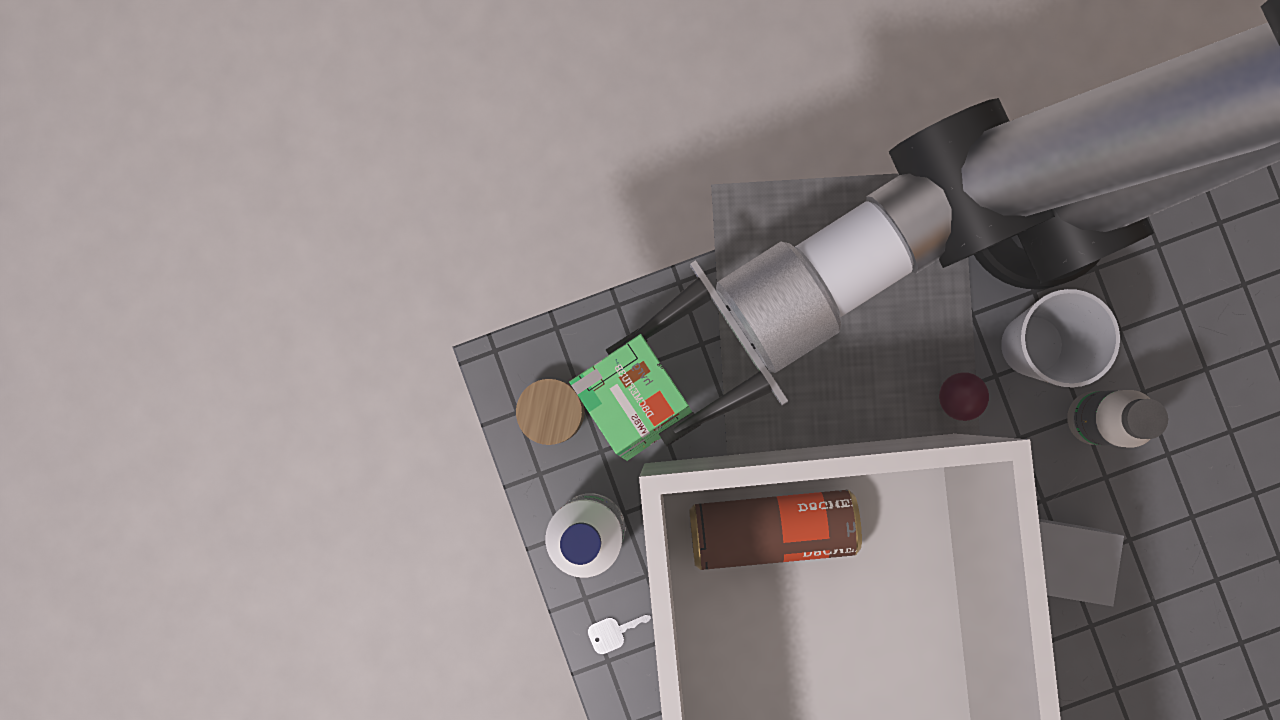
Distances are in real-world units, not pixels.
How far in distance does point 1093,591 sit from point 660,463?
13.91 inches

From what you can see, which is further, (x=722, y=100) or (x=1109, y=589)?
(x=722, y=100)

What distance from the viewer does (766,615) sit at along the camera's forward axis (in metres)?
1.061

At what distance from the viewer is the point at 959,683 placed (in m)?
1.055

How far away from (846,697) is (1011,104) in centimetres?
93.1

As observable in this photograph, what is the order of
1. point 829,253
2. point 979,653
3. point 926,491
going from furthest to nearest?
1. point 926,491
2. point 979,653
3. point 829,253

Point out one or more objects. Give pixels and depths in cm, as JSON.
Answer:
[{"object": "cylinder", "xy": [549, 412], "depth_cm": 104.0}]

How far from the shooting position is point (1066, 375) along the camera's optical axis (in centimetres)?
101.3

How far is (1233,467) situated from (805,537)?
0.369 metres

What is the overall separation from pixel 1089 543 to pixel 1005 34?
0.900 metres

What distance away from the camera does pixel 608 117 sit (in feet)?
5.545

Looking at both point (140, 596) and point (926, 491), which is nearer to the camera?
point (926, 491)

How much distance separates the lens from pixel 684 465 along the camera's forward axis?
957 mm

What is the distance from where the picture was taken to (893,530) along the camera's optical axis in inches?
41.79

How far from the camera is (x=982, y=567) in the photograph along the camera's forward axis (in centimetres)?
96.0

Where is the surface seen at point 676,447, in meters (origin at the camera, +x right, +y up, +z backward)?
(0.031, -0.073, -1.072)

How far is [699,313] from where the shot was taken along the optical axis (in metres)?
1.077

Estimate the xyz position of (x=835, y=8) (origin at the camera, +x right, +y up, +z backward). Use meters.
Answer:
(0.258, 0.464, -1.690)
